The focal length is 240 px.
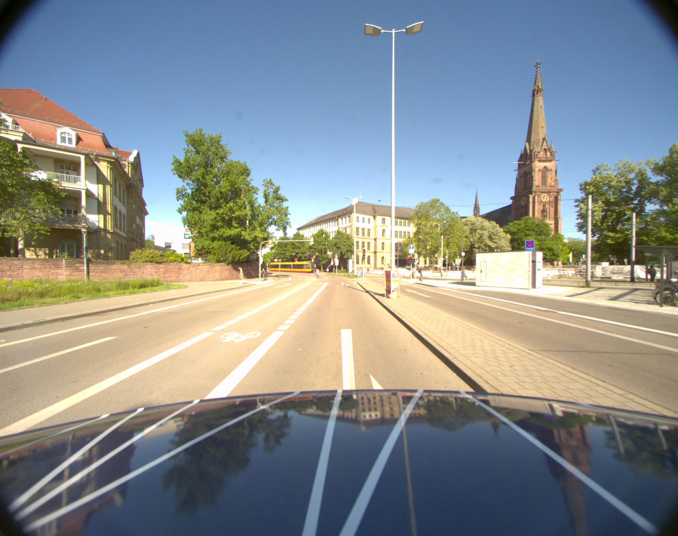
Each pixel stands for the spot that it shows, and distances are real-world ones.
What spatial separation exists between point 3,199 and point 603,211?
7545cm

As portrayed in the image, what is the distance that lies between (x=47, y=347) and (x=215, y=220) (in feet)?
93.6

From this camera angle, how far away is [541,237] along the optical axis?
74.4 meters

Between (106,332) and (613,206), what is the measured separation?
217ft

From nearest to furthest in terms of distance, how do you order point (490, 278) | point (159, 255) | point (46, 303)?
point (46, 303) → point (490, 278) → point (159, 255)

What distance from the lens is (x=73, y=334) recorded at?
6.74 metres

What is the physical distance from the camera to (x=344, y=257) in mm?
69922

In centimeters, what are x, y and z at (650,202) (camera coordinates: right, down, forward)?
(5146, -1134, 3948)

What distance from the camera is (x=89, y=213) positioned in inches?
1139

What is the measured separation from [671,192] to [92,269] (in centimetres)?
7187

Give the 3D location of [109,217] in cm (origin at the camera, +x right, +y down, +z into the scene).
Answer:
(-2902, -662, 2998)

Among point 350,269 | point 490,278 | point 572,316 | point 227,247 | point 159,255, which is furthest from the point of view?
point 350,269

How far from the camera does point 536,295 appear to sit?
13908 millimetres

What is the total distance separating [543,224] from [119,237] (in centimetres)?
10835

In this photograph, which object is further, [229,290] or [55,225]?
[55,225]

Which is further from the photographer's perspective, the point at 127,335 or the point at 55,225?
the point at 55,225

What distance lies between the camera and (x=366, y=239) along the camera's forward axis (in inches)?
3117

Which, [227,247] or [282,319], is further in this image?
[227,247]

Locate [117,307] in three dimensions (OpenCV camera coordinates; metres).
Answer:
(-10.03, 1.65, 10.70)

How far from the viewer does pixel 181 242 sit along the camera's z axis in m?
77.2

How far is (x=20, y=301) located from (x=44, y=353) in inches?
366

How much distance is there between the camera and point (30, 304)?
10.2 metres

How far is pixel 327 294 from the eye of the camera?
1523 centimetres
